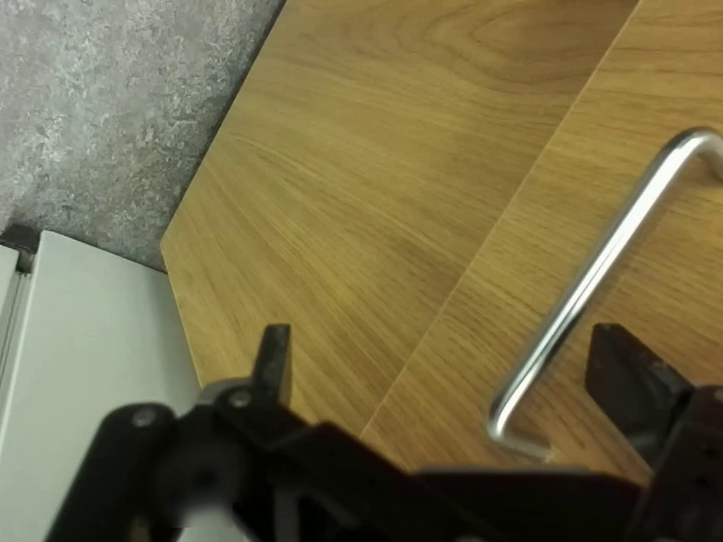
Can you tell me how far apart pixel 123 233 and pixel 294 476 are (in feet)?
2.791

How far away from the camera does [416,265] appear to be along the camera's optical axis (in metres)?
0.296

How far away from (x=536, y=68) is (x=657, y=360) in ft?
0.619

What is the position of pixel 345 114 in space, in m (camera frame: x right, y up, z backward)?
(-0.013, 0.124, -0.435)

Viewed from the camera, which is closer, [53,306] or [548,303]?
[548,303]

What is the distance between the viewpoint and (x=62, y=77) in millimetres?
744

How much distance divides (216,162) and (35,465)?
0.409 metres

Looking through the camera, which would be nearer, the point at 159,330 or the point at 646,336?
the point at 646,336

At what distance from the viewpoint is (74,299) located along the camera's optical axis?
2.133ft

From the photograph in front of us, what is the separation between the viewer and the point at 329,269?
0.366 m

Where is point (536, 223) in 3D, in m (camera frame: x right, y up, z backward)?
(0.068, 0.019, -0.219)

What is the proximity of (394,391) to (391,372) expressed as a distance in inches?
1.19

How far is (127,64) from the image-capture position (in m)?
0.770

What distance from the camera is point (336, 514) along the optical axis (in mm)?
82

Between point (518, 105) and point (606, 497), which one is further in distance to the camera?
point (518, 105)

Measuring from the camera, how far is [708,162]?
0.165m

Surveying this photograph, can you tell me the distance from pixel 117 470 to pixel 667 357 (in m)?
0.147

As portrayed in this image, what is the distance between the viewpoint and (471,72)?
32.2 centimetres

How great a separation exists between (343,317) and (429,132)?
12.2 cm

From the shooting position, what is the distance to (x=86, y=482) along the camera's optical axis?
3.49 inches

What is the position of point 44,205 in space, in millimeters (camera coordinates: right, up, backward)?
(-470, 98, -791)

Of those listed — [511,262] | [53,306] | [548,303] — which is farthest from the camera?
[53,306]

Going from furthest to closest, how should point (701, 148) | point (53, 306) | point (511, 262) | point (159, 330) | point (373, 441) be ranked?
point (159, 330), point (53, 306), point (373, 441), point (511, 262), point (701, 148)
